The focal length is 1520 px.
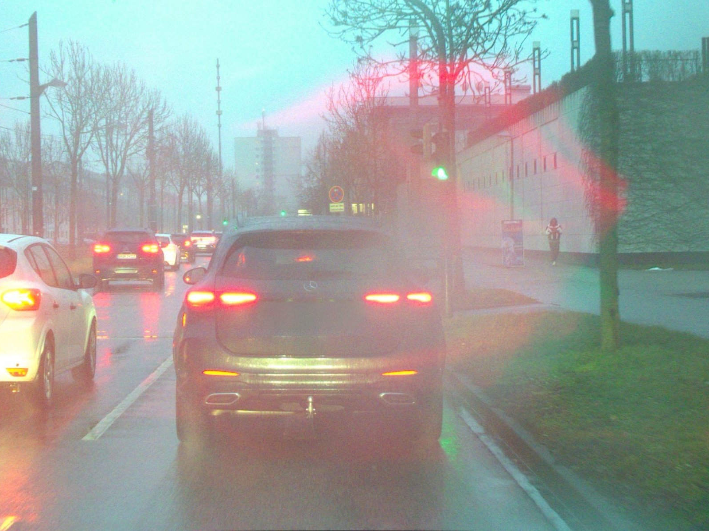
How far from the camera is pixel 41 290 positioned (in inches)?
480

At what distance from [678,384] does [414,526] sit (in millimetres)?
4089

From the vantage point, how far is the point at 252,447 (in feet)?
31.1

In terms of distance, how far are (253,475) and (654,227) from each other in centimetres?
4021

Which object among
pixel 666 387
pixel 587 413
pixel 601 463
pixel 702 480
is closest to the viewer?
pixel 702 480

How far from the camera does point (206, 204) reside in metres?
9.58

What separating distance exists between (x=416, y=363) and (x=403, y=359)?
9 centimetres

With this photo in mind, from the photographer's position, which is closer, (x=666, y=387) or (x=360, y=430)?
(x=360, y=430)

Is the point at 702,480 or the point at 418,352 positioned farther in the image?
the point at 418,352

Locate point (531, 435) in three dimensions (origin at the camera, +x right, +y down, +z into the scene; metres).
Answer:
(1.22, 1.16, 10.46)

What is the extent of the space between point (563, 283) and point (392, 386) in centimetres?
127

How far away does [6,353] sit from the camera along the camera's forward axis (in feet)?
38.5

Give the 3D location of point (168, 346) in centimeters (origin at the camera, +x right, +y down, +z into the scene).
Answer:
(-117, 51, 957)

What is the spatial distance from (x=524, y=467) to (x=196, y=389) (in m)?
2.11

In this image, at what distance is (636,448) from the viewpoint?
932 centimetres

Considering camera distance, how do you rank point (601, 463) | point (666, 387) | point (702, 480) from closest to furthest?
point (702, 480) → point (601, 463) → point (666, 387)

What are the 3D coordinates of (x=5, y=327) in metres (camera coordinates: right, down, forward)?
(-2.72, 0.48, 11.80)

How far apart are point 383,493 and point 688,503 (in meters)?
2.35

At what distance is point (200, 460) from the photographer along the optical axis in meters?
9.48

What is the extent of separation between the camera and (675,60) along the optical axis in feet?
160

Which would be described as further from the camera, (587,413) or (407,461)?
(587,413)

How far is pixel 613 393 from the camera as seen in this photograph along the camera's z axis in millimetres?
12465

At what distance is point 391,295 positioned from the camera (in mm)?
9566
